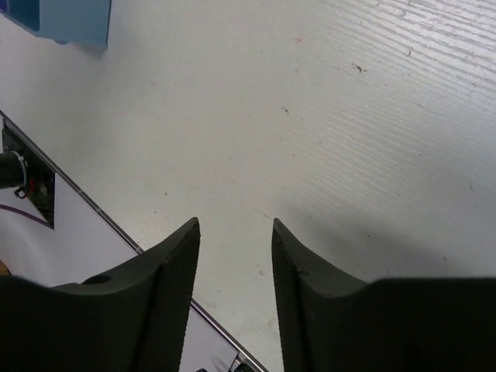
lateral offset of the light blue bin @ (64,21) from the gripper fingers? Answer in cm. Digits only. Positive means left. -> 18.4
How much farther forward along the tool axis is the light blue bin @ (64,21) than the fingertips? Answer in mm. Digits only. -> 246
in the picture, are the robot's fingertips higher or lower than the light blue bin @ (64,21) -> lower
